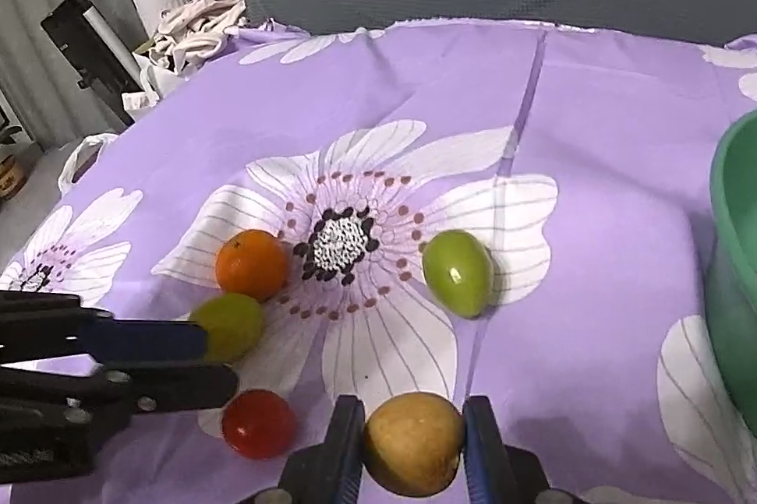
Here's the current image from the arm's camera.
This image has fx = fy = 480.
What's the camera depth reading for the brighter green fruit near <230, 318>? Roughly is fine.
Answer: About 23 centimetres
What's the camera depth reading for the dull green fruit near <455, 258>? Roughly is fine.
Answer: About 22 centimetres
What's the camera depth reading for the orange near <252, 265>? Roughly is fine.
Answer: About 25 centimetres
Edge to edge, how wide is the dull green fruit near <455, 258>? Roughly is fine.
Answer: About 4 centimetres
